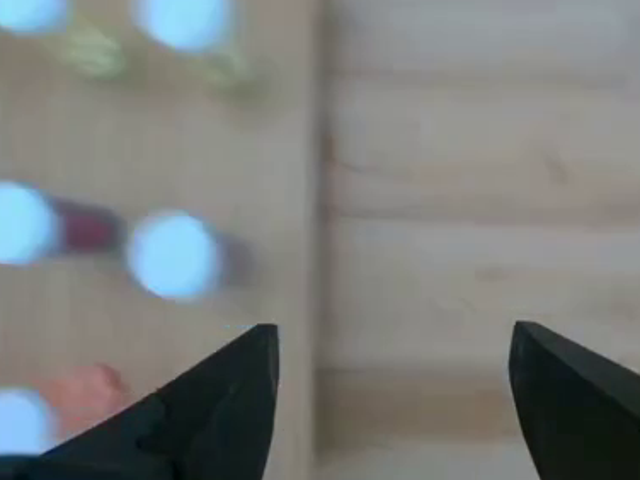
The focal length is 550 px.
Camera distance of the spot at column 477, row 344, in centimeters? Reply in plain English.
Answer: The spot at column 477, row 344 lies at roughly 27.7 cm from the camera.
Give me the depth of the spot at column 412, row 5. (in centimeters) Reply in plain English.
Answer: Measured from the camera, the spot at column 412, row 5 is 28.9 cm away.
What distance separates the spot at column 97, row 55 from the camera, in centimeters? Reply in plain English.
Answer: The distance from the camera to the spot at column 97, row 55 comes out to 24.5 cm.
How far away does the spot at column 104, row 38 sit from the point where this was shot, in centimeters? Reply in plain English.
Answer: The z-distance from the camera to the spot at column 104, row 38 is 24.7 cm.
